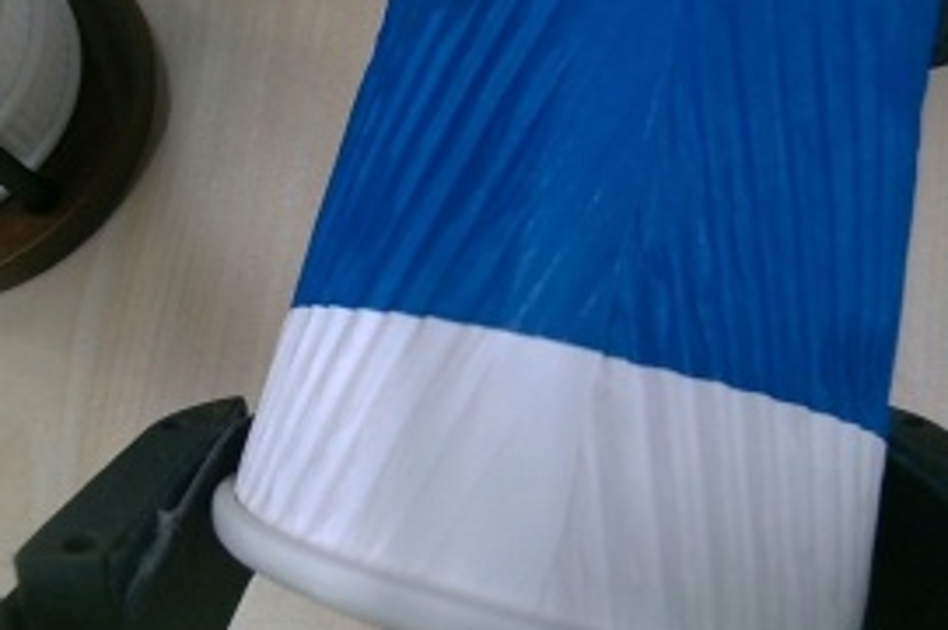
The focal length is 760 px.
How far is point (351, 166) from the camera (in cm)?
7.0
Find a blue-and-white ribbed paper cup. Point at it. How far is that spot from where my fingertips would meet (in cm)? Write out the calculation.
Where the fingertips would meet: at (523, 442), depth ≈ 11.4 cm
Blue-and-white ribbed paper cup: at (610, 302), depth ≈ 5.8 cm
Forward = object depth - fingertip depth = 5.8 - 11.4 = -5.6 cm
Right of the fingertips ≈ 0.2 cm
Down from the fingertips ≈ -1.4 cm
Total distance = √(forward² + right² + down²) = √((-5.6)² + 0.2² + (-1.4)²) = 5.8 cm
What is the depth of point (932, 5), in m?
0.07
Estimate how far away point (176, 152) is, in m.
0.19
